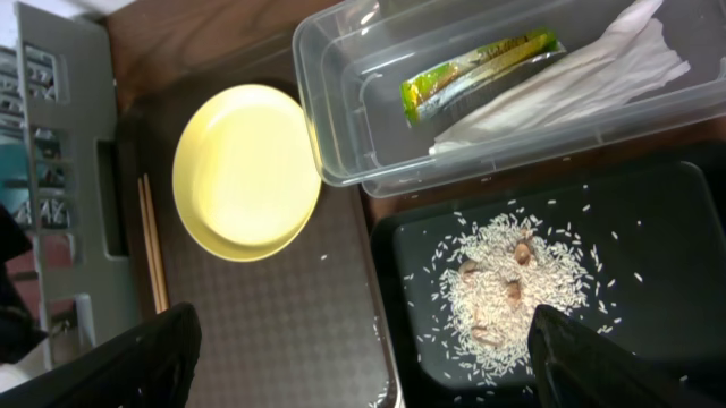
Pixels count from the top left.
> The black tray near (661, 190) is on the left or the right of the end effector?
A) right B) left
A
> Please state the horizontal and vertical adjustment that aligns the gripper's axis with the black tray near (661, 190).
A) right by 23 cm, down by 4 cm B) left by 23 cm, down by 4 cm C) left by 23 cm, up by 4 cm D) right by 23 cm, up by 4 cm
A
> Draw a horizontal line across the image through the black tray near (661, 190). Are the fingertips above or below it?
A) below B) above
A
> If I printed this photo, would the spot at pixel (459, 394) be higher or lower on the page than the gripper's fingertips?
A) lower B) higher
A
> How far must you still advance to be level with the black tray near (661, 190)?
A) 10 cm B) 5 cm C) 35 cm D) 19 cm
D
